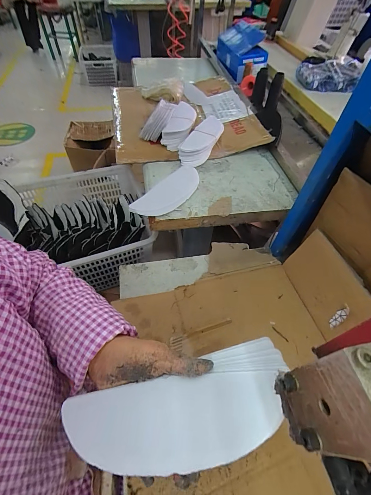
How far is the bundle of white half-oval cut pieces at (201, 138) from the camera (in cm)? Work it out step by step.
Endpoints: (219, 120), (182, 165)
Actual size ≈ 17.9 cm
Apparent size = √((219 − 182)² + (165 − 120)²) = 58 px
Focal length ≈ 240 px
Depth = focal length × actual size ÷ apparent size = 240 × 17.9 ÷ 58 = 74.1 cm
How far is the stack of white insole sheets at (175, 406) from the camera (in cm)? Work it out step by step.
Endpoints: (67, 438), (288, 369)
Actual size ≈ 22.2 cm
Apparent size = √((288 − 67)² + (438 − 369)²) = 232 px
Depth = focal length × actual size ÷ apparent size = 240 × 22.2 ÷ 232 = 23.0 cm
